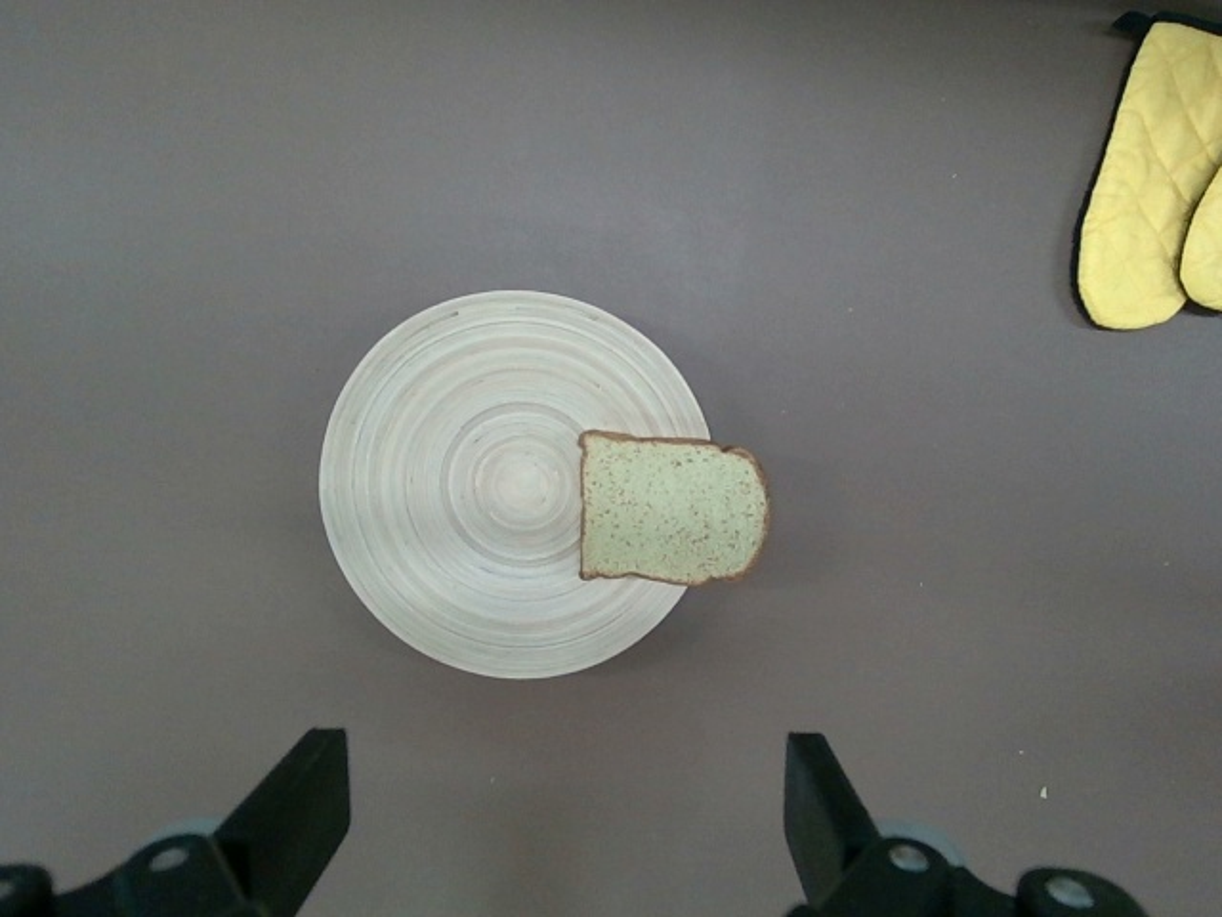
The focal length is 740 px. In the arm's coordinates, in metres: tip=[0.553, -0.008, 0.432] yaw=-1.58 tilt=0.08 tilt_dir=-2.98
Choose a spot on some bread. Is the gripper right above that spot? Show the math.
Bread: pixel (673, 507)
Spot straight below the gripper: (596, 462)
Gap right in the image ≈ 0.056 m
Gap up in the image ≈ -0.031 m
Image right, in the arm's axes = (cos(yaw), sin(yaw)) = (cos(-1.58), sin(-1.58)) = (-0.009, -1.000)
Image up, in the arm's axes = (-sin(yaw), cos(yaw)) = (1.000, -0.009)
Move = gap right × image right + gap up × image up = 0.056 × (-0.009, -1.000) + (-0.031) × (1.000, -0.009) = (-0.032, -0.056) m
Goal = tip + move = (0.553, -0.008) + (-0.032, -0.056) = (0.521, -0.064) m
Distance to move = √((-0.032)² + (-0.056)²) = 0.064 m
Lined up (within 0.02 m)? 0.064 ≥ 0.02, so no
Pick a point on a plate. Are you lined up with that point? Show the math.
Plate: pixel (451, 457)
Spot straight below the gripper: (596, 462)
Gap right in the image ≈ -0.112 m
Gap up in the image ≈ 0.003 m
Image right, in the arm's axes = (cos(yaw), sin(yaw)) = (cos(-1.58), sin(-1.58)) = (-0.009, -1.000)
Image up, in the arm's axes = (-sin(yaw), cos(yaw)) = (1.000, -0.009)
Move = gap right × image right + gap up × image up = -0.112 × (-0.009, -1.000) + 0.003 × (1.000, -0.009) = (0.004, 0.112) m
Goal = tip + move = (0.553, -0.008) + (0.004, 0.112) = (0.557, 0.104) m
Distance to move = √(0.004² + 0.112²) = 0.112 m
Lined up (within 0.02 m)? 0.112 ≥ 0.02, so no
